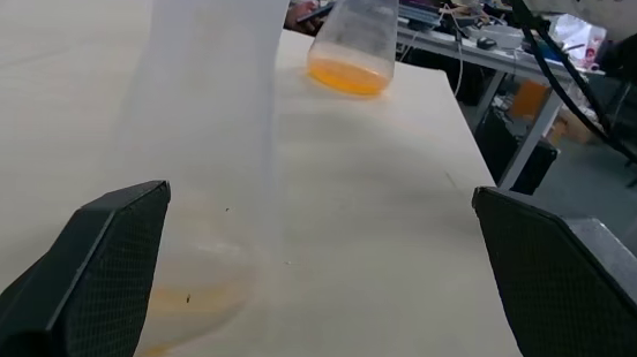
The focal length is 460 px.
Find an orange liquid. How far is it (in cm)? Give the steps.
Pixel: (349, 77)
Edge pixels: (308, 67), (384, 88)
Size in the image = sqrt((384 - 308)^2 + (88 - 67)^2) = 79 px
True size: about 9.1 cm
Depth = focal length * true size / size in the image = 460 * 9.1 / 79 = 53.0 cm
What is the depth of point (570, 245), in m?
0.069
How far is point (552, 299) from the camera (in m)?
0.073
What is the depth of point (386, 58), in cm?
51.0
